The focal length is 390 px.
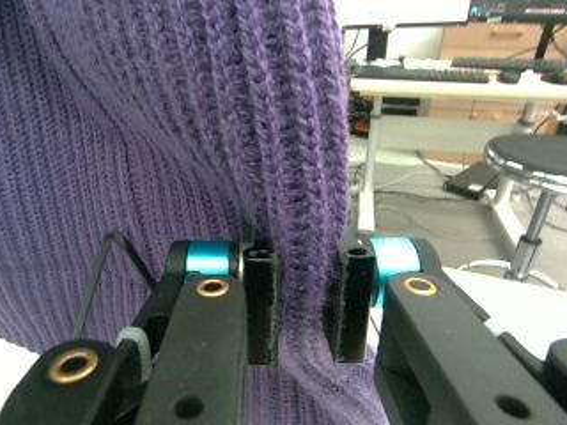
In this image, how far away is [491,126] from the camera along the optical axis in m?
1.67

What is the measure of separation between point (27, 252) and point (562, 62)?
1.78m

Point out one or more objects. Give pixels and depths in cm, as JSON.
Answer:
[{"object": "knit", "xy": [300, 293], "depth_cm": 9.1}]

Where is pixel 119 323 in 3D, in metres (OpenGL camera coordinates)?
(-0.071, -0.048, -0.161)

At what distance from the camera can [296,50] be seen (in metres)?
0.07

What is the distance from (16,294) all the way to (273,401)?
0.401 ft

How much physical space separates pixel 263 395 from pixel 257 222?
71mm

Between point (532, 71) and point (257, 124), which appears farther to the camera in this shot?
point (532, 71)

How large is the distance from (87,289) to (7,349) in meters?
0.22

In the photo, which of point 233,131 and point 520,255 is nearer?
point 233,131

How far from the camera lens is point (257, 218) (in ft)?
0.29

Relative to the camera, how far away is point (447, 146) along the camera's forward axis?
5.735ft

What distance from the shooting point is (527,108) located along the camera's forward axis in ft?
5.21

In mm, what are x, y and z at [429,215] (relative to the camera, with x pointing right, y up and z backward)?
(674, -12, -1852)

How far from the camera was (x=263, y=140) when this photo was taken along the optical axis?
0.264 feet

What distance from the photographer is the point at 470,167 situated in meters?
2.25

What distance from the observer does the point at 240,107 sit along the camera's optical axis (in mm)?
79

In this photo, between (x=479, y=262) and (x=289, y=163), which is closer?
(x=289, y=163)
